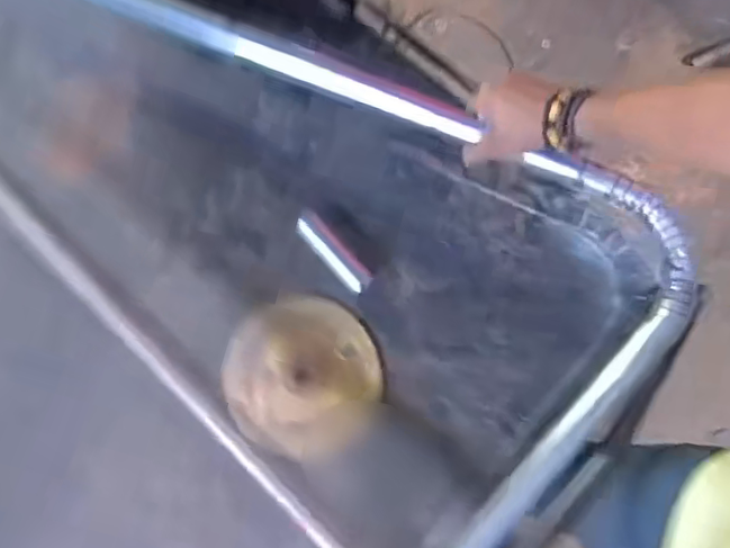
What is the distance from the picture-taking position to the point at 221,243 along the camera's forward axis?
0.797m

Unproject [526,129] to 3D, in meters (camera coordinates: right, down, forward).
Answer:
(0.161, -0.145, 0.661)

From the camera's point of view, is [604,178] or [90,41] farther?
[90,41]

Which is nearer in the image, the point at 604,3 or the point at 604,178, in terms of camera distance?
the point at 604,178

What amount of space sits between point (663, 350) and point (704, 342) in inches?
32.25

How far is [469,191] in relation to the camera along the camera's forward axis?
813 millimetres

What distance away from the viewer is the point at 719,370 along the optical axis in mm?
1366

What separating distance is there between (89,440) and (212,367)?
0.156 metres

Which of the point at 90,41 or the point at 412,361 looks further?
the point at 90,41

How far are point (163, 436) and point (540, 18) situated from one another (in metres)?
1.296

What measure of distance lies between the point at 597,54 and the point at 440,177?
37.90 inches

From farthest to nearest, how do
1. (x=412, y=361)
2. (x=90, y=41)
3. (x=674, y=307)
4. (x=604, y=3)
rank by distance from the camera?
(x=604, y=3) → (x=90, y=41) → (x=412, y=361) → (x=674, y=307)

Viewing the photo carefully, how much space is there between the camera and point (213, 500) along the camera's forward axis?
0.730 metres

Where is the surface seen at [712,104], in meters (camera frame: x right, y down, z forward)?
(0.267, -0.132, 0.517)

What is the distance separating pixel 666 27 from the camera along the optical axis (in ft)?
5.163

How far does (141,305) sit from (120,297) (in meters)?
0.025

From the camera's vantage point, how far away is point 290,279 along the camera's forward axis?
2.608 ft

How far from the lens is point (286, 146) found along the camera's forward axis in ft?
2.634

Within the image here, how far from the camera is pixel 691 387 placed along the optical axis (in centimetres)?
137.9

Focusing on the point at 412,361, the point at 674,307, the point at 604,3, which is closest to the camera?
the point at 674,307

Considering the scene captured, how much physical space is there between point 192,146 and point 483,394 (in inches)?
17.96

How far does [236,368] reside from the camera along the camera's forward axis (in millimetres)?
762

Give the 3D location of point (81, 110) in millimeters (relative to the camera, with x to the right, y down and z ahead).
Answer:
(-384, -221, 863)
